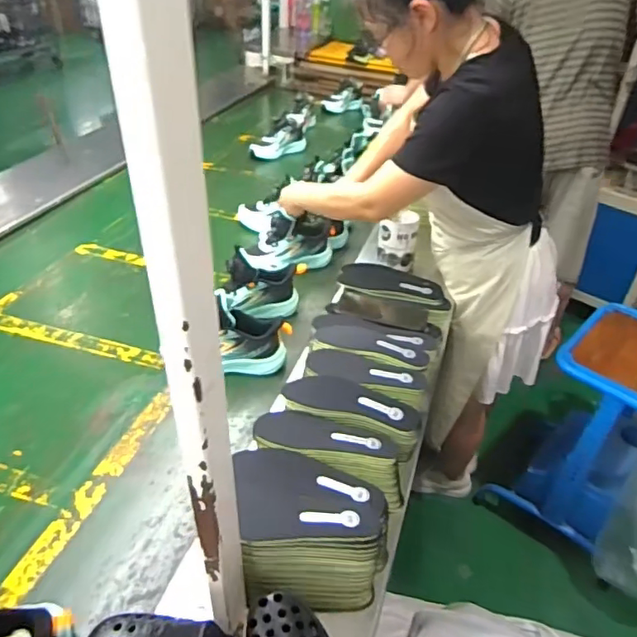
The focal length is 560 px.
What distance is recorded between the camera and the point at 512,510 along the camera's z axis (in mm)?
1512

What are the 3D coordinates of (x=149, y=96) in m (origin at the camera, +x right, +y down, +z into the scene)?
(-0.073, -0.096, 0.254)

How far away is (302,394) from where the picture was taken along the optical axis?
0.73 meters

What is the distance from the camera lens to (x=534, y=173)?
1.07 m

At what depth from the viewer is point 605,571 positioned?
131.7 cm

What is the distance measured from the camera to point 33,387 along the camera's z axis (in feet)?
2.94

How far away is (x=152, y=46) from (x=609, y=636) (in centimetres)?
165.9

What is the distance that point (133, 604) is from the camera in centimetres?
61.3

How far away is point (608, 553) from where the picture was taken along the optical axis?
51.00 inches

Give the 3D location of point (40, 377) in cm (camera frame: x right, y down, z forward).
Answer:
(-45.1, 9.9, 91.1)

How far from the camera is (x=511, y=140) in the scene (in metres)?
1.01

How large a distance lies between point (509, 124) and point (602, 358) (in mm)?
573

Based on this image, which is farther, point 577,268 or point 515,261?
point 577,268

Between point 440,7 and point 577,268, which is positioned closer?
point 440,7

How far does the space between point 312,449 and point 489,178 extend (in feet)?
2.09

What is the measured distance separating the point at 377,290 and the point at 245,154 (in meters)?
1.00

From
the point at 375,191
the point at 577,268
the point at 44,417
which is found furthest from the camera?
the point at 577,268

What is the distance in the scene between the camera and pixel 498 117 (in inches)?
38.29

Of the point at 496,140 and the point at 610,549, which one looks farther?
the point at 610,549

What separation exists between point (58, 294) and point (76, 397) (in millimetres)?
307

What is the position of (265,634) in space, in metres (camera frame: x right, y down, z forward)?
(-0.045, 0.272, 0.456)

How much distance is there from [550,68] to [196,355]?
5.256ft

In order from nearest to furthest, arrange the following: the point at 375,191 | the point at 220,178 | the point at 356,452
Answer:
the point at 356,452
the point at 375,191
the point at 220,178
